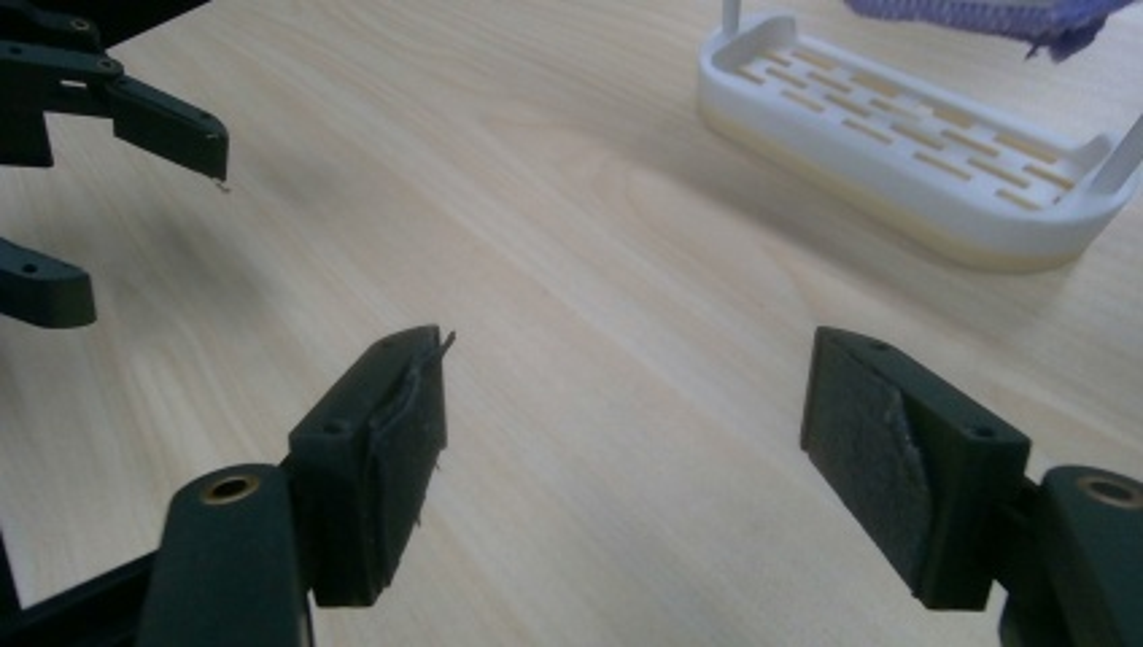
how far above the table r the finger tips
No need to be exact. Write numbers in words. Eight centimetres.
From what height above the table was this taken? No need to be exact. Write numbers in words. Seventeen centimetres.
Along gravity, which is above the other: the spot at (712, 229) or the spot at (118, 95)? The spot at (118, 95).
